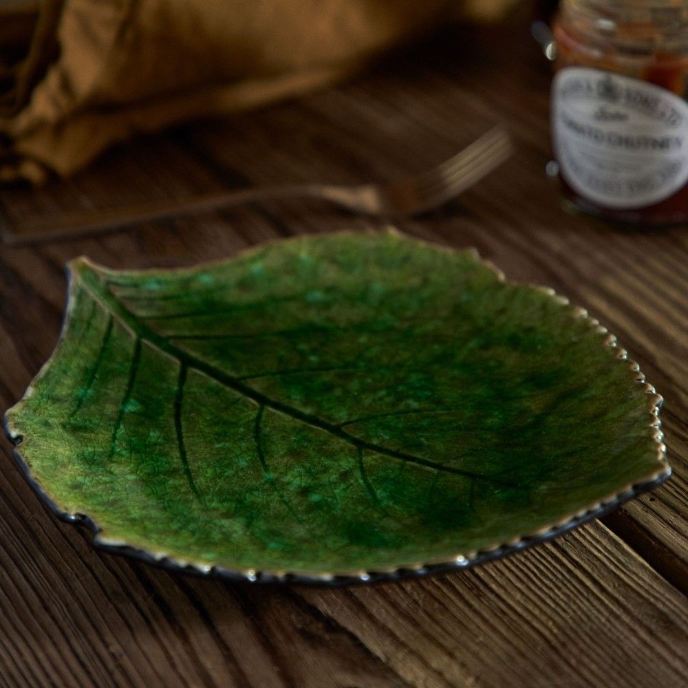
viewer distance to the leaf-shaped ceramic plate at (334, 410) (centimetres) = 47.7
